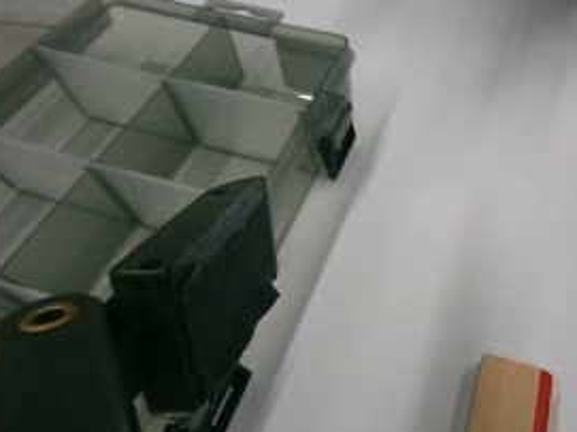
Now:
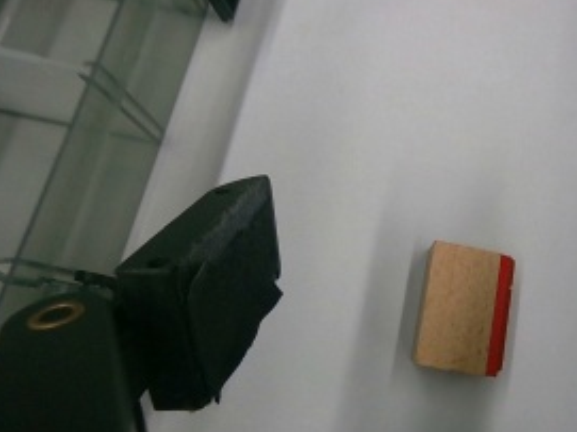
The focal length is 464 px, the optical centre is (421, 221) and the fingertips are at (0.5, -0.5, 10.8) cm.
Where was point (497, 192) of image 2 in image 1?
[538, 309]
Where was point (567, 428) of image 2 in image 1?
out of view
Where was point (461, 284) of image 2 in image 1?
[505, 392]
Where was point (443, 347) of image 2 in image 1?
out of view
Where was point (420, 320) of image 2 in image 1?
[469, 421]
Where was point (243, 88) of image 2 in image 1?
[339, 226]
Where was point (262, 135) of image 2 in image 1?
[350, 261]
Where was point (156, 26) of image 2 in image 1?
[288, 179]
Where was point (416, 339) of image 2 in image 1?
out of view
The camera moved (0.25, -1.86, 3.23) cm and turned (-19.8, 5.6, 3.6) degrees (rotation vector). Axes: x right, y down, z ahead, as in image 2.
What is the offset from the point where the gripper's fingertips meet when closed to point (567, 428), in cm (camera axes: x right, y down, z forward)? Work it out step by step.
Same point in image 1: out of view, so can't triangulate
Depth by eye ≈ 14.3 cm
Right of the camera = (x − centre x) × depth / focal length = (567 − 421) × 14.3 / 464 = 4.5 cm
Down from the camera = (y − centre y) × depth / focal length = (428 − 221) × 14.3 / 464 = 6.4 cm
Offset = (right, down, depth) − fingertips = (4.5, 6.4, 14.3) − (0.5, -0.5, 10.8) = (4.0, 6.9, 3.5) cm
Between the fingers? no
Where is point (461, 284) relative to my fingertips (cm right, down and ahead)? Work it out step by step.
Same point in image 1: (505, 392)
Lens distortion: small
With the camera's turn undone = (505, 392) rotated by (19.8, -5.6, -3.6) degrees = (460, 220)
Parallax in y = 220 − 284 = -64 px
Pixels from centre = 220 − 221 = -1 px
Depth = (focal length × move down − pixels from centre × move ahead) / parallax = (464 × (-1.86) − (-1) × 3.23) / (-64) = (-863.04 − (-3.23)) / (-64) = -859.81 / (-64) = 13.4 cm
Right of the camera = (x − centre x) × depth / focal length = (461 − 421) × 13.4 / 464 = 1.2 cm
Down from the camera = (y − centre y) × depth / focal length = (284 − 221) × 13.4 / 464 = 1.8 cm
Offset = (right, down, depth) − fingertips = (1.2, 1.8, 13.4) − (0.5, -0.5, 10.8) = (0.7, 2.3, 2.6) cm
Between the fingers? no
